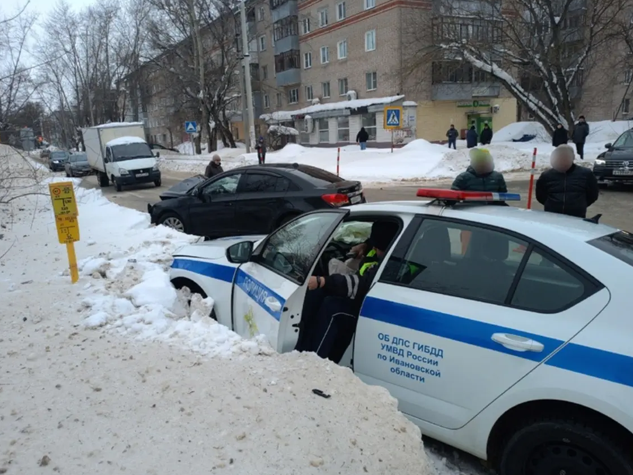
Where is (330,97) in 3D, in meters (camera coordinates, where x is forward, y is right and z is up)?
(40.84, 1.19, 11.59)

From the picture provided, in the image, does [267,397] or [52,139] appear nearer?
[267,397]

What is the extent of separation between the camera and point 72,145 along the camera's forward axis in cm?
7515

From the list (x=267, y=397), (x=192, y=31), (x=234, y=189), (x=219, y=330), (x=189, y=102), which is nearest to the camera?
(x=267, y=397)

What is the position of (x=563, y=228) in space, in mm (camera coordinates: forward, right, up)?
(2786, 1391, 49)

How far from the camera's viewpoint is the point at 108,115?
55.8 m

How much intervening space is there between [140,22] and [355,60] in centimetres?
1783

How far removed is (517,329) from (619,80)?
2082 inches

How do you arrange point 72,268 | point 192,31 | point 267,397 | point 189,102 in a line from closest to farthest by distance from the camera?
point 267,397
point 72,268
point 192,31
point 189,102

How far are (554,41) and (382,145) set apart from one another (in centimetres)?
1271

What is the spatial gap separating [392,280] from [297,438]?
1.14m

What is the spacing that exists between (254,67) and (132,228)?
45568 mm

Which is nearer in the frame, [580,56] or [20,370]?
[20,370]

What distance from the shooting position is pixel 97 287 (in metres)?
4.90

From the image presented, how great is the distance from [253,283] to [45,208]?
1066 cm

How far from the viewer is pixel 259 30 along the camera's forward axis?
51699mm

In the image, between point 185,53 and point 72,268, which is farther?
point 185,53

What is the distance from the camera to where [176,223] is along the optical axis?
987cm

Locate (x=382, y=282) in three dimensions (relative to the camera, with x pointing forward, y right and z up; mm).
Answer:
(3130, 417, -288)

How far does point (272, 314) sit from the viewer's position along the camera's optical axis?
3418mm

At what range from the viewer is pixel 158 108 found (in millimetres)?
69922

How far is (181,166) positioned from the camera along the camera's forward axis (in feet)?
119

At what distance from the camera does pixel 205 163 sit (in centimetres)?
3480
